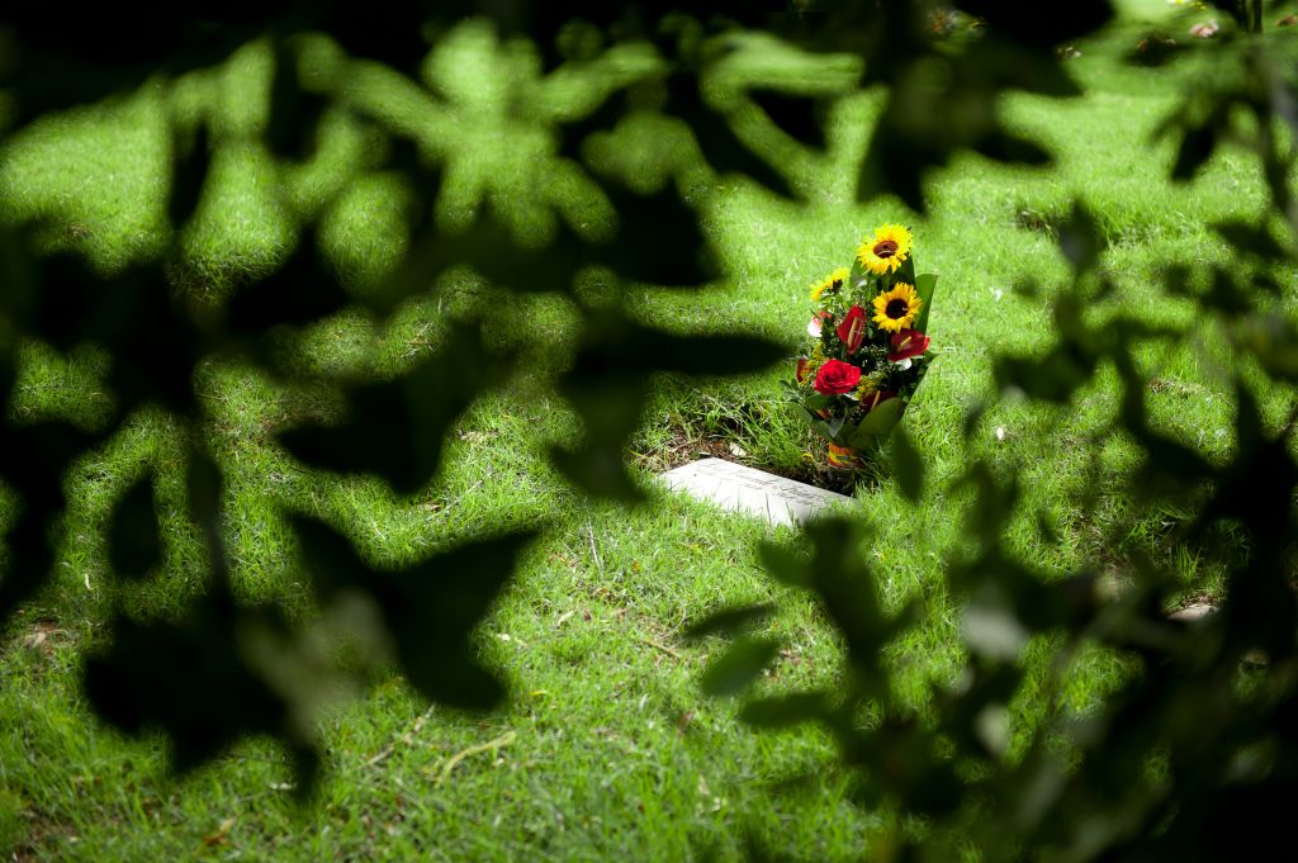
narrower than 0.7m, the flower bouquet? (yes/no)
yes
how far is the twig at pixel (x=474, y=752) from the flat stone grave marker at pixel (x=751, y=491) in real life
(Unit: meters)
1.08
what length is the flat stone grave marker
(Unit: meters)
0.45
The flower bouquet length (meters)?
0.59
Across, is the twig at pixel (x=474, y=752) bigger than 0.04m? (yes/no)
no
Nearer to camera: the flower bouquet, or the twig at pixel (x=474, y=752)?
twig
